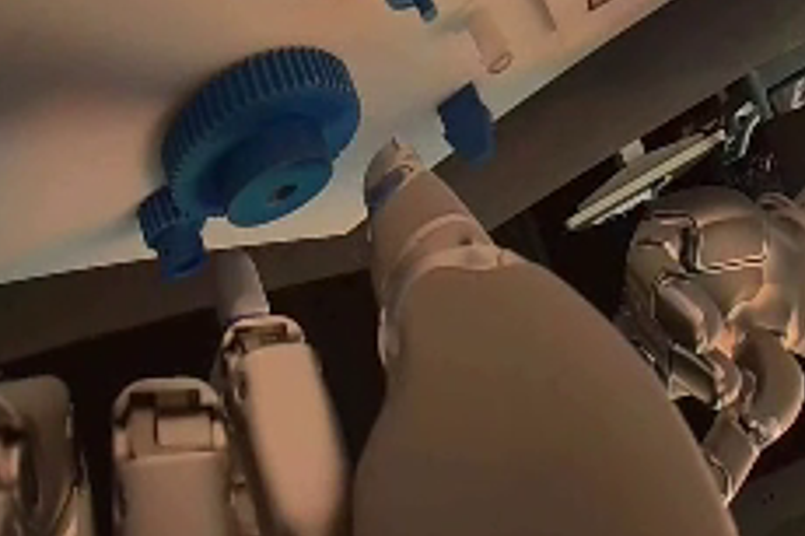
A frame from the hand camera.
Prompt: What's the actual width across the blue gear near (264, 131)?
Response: 56mm or so.

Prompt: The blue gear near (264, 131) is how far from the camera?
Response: The camera is 120mm from the blue gear near (264, 131).

